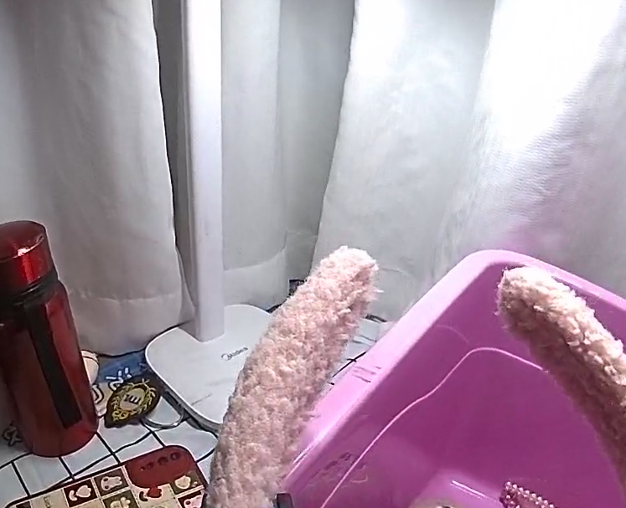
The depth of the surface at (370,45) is 0.396 meters.
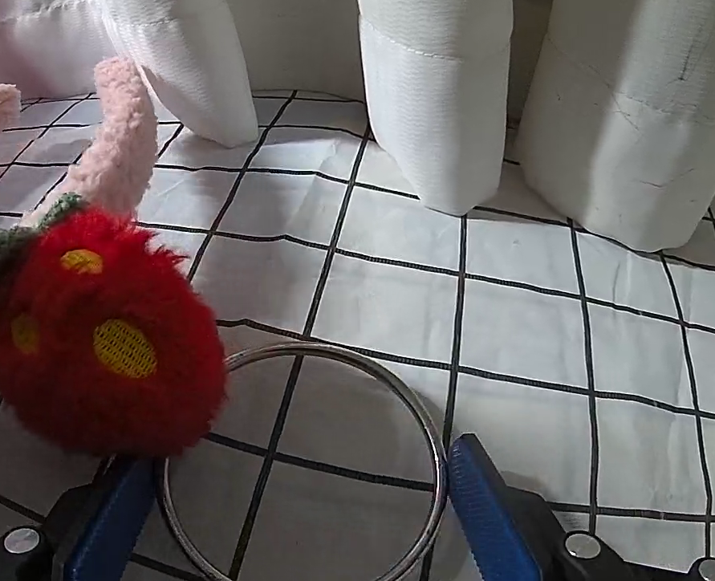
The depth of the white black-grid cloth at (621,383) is 0.148 meters.
